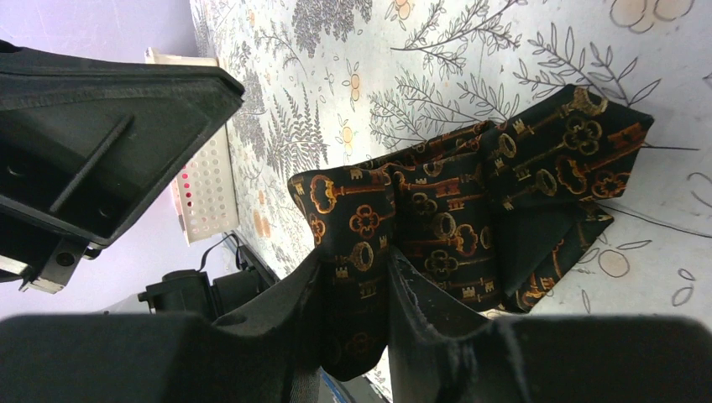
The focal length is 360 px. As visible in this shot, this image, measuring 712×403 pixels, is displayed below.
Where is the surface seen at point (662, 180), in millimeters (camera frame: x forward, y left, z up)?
(103, -87, 7)

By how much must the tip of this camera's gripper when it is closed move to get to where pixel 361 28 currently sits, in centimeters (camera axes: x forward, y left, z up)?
(6.2, -0.2, 12.2)

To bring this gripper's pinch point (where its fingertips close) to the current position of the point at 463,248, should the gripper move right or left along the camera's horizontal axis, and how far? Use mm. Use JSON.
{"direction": "right", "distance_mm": 39}

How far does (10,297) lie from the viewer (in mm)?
616

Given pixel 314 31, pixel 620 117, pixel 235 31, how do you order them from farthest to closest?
pixel 235 31 > pixel 314 31 > pixel 620 117

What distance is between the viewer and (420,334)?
6.0 centimetres

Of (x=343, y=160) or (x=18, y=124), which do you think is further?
(x=343, y=160)

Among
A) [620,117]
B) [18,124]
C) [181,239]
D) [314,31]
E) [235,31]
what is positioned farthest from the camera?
[181,239]

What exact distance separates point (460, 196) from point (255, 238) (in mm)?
449

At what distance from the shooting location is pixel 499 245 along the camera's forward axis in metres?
0.14

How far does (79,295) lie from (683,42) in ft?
2.85

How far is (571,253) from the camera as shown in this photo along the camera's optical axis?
0.12m

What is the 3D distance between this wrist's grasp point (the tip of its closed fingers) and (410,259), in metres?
0.02

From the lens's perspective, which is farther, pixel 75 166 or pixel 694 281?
pixel 75 166

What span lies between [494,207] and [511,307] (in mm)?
40

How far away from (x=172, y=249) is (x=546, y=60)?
0.78 m

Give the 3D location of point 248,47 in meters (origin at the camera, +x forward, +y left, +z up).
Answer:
(0.390, 0.119, 0.171)

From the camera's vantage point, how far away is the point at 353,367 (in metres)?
0.11

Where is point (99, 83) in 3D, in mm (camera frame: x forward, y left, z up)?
(117, 85, 40)

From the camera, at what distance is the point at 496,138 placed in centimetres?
12.7

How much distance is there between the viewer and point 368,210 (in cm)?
11.5

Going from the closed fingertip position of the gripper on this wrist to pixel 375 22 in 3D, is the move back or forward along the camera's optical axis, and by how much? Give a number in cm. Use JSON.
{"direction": "forward", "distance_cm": 5.0}

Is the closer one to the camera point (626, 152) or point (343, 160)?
point (626, 152)

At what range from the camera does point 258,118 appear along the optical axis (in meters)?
0.41

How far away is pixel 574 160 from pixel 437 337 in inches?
3.30

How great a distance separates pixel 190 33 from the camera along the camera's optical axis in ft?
2.17

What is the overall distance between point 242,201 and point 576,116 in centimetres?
51.8
